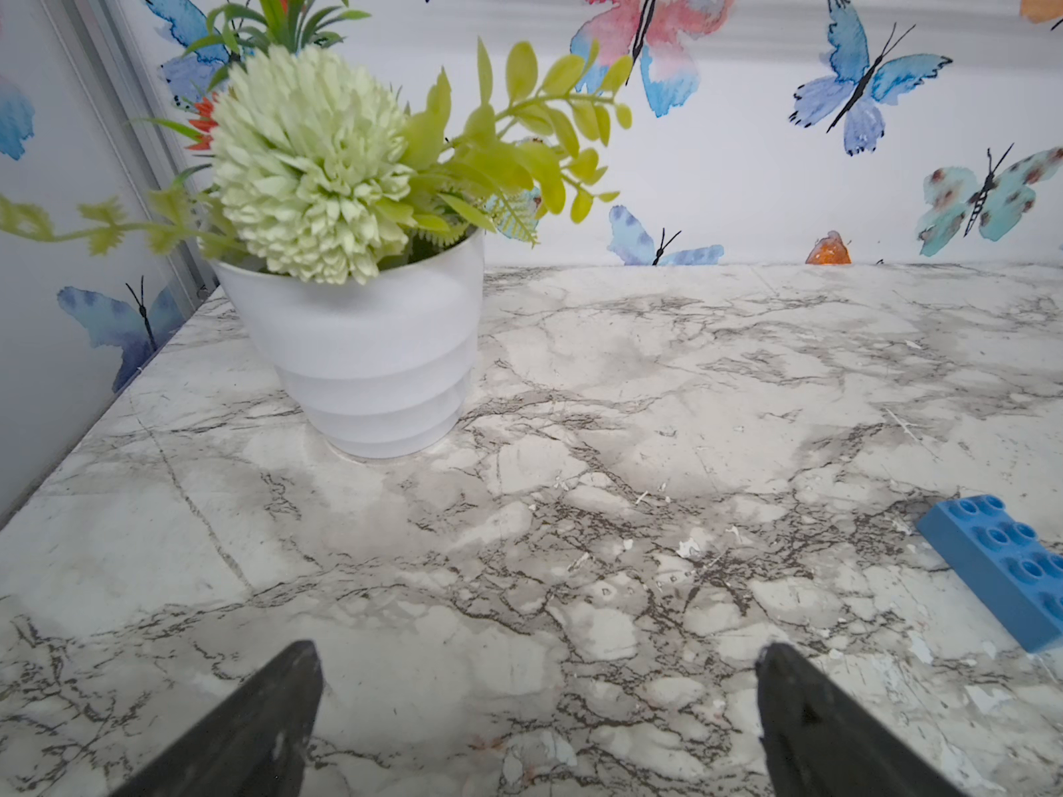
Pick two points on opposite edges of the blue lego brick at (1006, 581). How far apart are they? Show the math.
Physical size: about 3.7 cm
Opposite edges: (983, 602), (1044, 548)
Apparent size = sqrt((1044 - 983)^2 + (602 - 548)^2) = 81 px
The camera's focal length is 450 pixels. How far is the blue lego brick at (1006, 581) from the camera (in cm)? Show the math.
Distance = focal length * physical size / apparent size = 450 * 3.7 / 81 = 20.6 cm
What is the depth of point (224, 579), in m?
0.205
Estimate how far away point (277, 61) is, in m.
0.128
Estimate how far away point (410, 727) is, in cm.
16.7
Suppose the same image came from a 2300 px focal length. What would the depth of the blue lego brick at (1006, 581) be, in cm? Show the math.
Distance = focal length * physical size / apparent size = 2300 * 3.7 / 81 = 105.1 cm
